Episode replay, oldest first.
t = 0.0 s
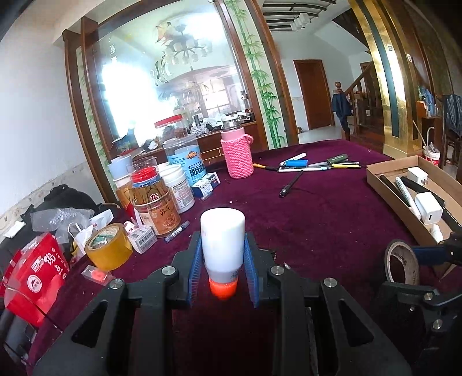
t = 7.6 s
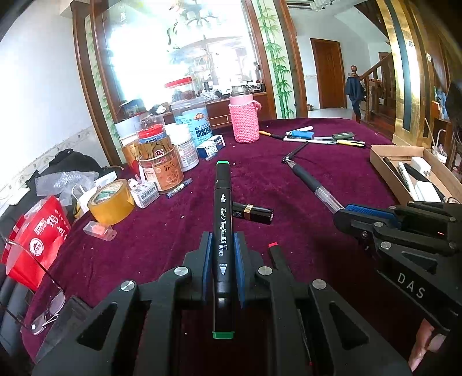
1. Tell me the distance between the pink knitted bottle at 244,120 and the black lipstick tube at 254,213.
33 centimetres.
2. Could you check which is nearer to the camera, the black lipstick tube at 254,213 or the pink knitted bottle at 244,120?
The black lipstick tube.
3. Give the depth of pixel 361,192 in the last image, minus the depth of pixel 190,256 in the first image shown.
15 centimetres.
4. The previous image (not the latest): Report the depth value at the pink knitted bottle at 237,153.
49 centimetres.
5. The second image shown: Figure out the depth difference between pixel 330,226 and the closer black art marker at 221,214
8 centimetres.
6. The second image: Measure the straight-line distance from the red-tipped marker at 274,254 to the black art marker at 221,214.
10 centimetres.
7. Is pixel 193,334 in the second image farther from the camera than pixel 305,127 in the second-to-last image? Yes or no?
No.
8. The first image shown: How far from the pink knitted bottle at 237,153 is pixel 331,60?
560 centimetres.
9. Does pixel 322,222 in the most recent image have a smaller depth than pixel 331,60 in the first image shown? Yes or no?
Yes.
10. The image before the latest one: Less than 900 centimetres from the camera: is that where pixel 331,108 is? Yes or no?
Yes.
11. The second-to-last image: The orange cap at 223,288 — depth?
11 centimetres.
